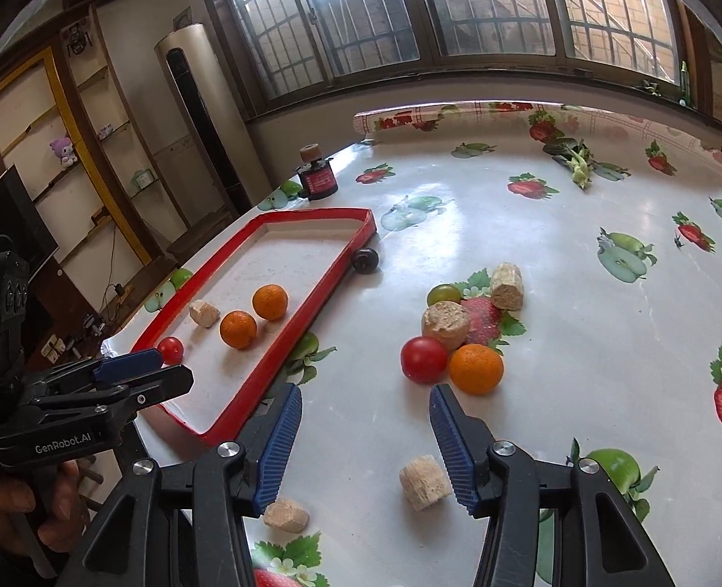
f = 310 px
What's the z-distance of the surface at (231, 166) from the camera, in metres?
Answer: about 1.769 metres
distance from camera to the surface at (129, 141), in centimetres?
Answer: about 141.6 centimetres
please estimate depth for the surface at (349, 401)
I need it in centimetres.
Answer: about 21.1 centimetres
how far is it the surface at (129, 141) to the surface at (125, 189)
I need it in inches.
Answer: about 13.5 inches
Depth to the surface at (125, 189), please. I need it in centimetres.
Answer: about 150.5 centimetres
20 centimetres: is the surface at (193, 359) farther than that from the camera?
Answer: yes
